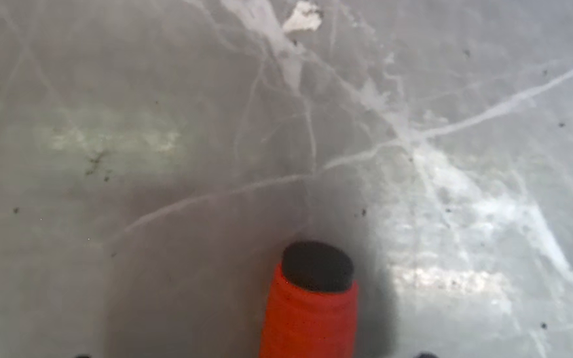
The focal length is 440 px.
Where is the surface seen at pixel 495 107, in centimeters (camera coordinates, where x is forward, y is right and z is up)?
(9.6, 4.5, 1.5)

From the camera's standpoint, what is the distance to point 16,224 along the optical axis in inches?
3.73

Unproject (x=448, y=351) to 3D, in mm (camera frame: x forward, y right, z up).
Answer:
(113, 38, -38)

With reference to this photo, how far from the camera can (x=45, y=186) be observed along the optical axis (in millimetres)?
93

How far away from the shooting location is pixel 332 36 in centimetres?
8.9

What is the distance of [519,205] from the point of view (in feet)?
0.339

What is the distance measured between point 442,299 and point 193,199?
0.062 meters

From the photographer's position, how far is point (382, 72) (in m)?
0.092

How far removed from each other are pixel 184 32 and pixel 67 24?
0.024m

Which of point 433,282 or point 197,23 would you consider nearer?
point 197,23

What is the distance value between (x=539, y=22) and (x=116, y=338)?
0.114 m

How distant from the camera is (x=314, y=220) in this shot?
0.100 m

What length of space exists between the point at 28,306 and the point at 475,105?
0.355 feet

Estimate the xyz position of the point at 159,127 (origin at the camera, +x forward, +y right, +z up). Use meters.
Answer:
(0.091, -0.027, 0.010)

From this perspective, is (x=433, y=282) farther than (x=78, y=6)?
Yes

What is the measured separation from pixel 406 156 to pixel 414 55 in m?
0.021

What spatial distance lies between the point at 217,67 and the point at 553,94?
7.2cm

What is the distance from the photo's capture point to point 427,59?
3.63 inches

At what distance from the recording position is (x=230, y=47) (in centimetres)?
8.8

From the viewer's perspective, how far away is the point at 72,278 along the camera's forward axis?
0.326 ft
